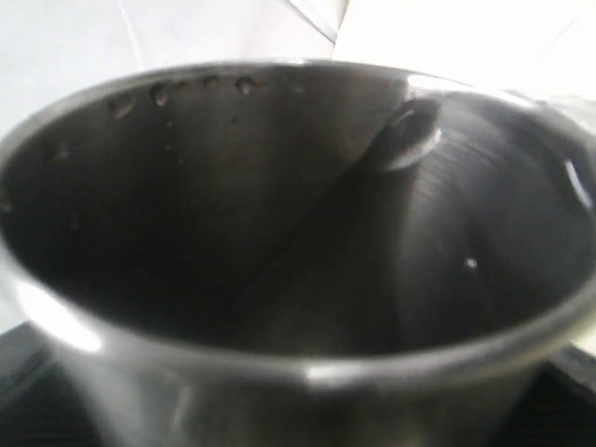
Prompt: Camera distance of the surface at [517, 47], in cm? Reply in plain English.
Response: From the viewpoint of this photo, the surface at [517, 47] is 35.4 cm away.

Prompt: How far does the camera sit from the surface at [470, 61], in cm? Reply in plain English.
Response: The surface at [470, 61] appears at a camera distance of 39.7 cm.

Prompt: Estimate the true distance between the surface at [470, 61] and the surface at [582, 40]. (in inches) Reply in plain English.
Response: Taking depth into account, the surface at [470, 61] and the surface at [582, 40] are 4.0 in apart.

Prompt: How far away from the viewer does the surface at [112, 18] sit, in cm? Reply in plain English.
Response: The surface at [112, 18] appears at a camera distance of 50.1 cm.

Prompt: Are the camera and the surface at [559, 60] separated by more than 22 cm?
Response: Yep

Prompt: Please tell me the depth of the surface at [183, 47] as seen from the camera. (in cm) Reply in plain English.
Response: The depth of the surface at [183, 47] is 54.7 cm.

